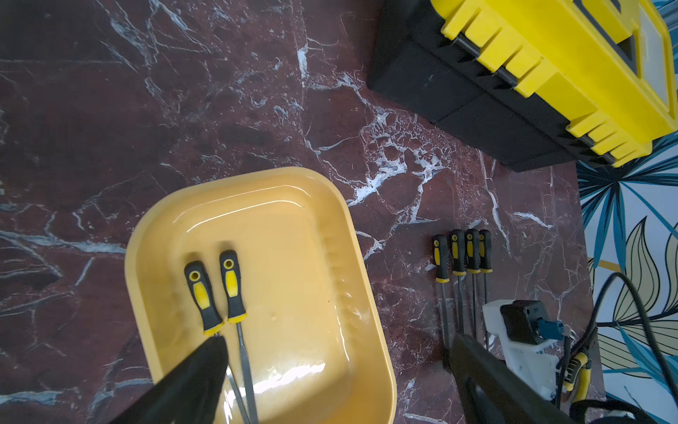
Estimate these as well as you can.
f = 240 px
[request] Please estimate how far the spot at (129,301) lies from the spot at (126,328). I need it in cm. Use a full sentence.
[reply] The segment joining the spot at (129,301) and the spot at (126,328) has a length of 2.0 centimeters.
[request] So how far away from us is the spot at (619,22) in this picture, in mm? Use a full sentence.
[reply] The camera is separated from the spot at (619,22) by 239 millimeters.
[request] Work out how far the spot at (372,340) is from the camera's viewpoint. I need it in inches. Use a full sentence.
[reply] The z-distance from the camera to the spot at (372,340) is 8.8 inches.
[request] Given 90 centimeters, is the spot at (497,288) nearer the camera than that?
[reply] Yes.
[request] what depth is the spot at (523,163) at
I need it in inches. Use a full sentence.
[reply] The camera is separated from the spot at (523,163) by 15.7 inches.
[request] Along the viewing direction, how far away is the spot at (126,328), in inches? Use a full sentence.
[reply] In this image, the depth of the spot at (126,328) is roughly 7.7 inches.
